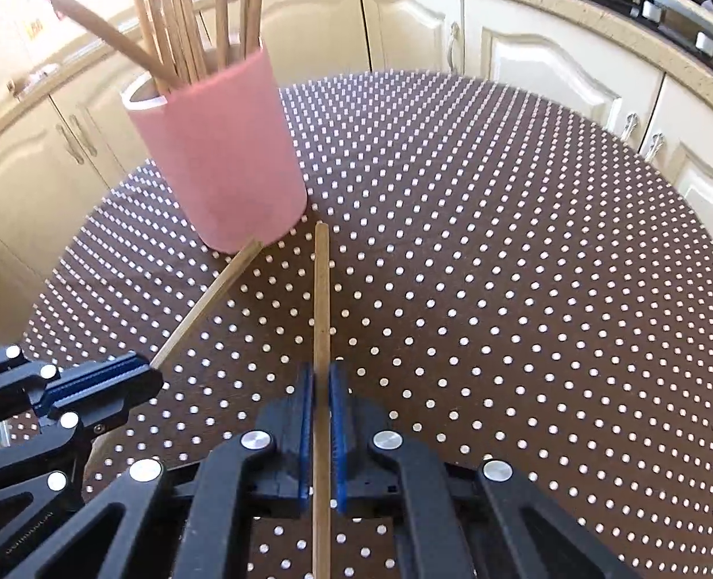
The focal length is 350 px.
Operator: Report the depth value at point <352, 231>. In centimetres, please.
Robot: About 21.4 cm.
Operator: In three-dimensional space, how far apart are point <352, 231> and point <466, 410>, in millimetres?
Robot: Around 123 mm, point to point.
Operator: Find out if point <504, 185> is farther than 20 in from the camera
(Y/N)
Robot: N
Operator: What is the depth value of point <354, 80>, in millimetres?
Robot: Roughly 329 mm from the viewpoint.
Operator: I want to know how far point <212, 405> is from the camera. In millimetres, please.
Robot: 162 mm or so.
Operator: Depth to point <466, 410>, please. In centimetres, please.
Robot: About 15.2 cm from the camera.
